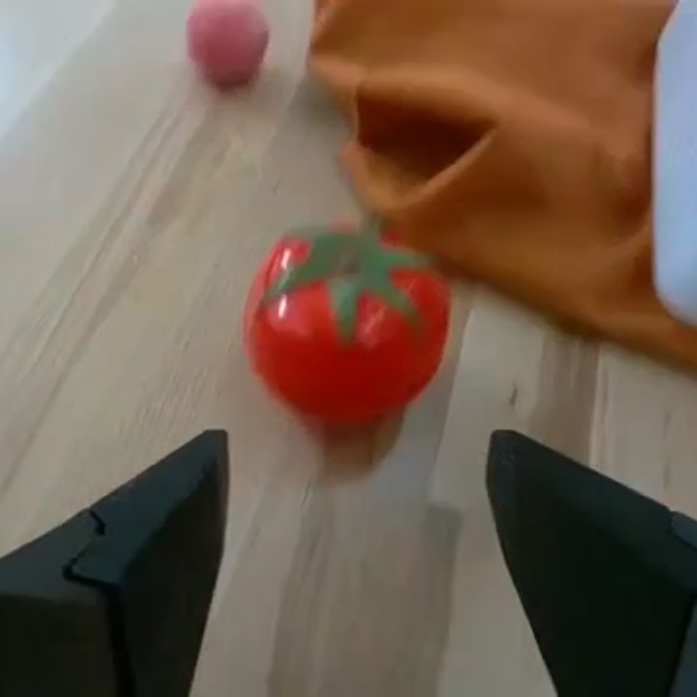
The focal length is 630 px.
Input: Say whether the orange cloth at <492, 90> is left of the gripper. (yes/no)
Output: no
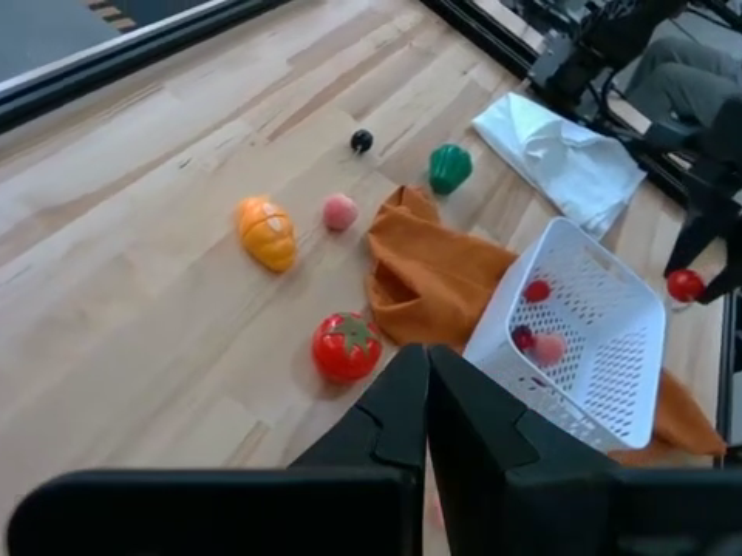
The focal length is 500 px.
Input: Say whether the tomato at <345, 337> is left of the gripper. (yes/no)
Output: yes
